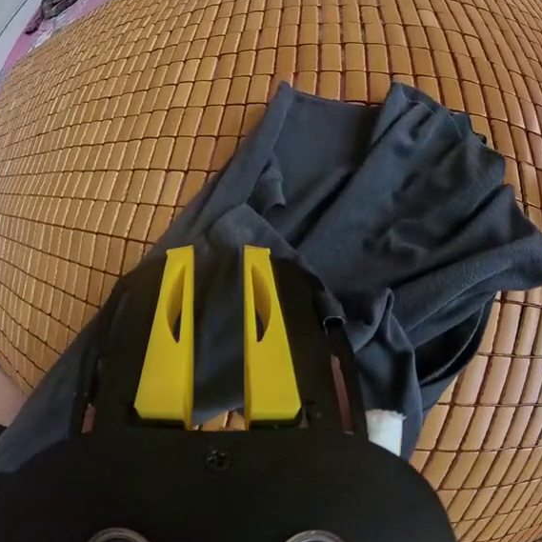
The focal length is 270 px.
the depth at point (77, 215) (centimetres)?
23.3 centimetres

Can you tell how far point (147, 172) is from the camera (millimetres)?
220 millimetres

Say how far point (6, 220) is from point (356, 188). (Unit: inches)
18.8 inches

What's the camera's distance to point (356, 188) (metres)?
0.165 metres

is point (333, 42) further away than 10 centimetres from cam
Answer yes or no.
yes

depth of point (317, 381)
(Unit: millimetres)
70 millimetres

